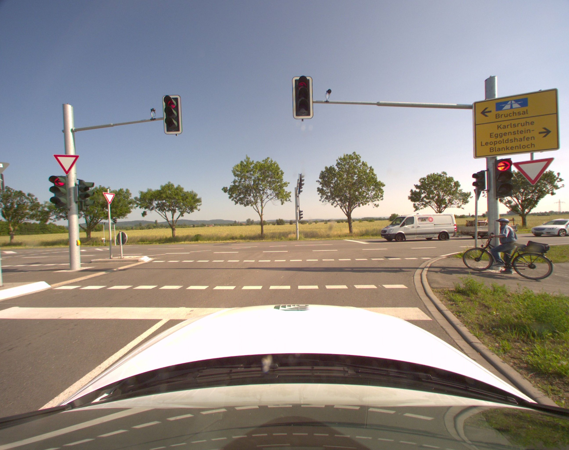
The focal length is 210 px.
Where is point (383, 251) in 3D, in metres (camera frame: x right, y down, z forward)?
(5.20, 1.49, 11.67)

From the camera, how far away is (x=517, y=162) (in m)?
6.54

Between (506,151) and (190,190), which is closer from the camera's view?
(506,151)

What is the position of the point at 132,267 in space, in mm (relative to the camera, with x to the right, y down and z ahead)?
(-6093, 1674, 8331)

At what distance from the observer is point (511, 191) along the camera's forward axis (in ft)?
113

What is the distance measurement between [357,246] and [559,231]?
731 inches

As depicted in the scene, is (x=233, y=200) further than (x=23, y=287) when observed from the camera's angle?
Yes

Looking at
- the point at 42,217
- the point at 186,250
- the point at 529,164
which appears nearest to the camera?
the point at 529,164

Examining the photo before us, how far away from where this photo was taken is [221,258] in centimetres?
1032

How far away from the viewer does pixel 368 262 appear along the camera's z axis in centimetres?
834

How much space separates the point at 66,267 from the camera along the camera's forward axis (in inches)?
334

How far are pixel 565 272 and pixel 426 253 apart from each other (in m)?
4.26

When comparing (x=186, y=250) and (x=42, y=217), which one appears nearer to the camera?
(x=186, y=250)

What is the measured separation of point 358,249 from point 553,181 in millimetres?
39691

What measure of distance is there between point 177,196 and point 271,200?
14174 millimetres

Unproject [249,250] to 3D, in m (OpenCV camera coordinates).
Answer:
(-2.55, 1.71, 14.01)

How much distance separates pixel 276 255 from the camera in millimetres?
11163

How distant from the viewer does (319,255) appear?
1047 centimetres

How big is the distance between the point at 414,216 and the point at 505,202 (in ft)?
103

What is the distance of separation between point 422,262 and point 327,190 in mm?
30909

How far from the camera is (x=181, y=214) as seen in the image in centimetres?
3569

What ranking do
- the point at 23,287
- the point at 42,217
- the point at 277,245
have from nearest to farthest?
1. the point at 23,287
2. the point at 277,245
3. the point at 42,217

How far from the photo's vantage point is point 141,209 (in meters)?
30.7
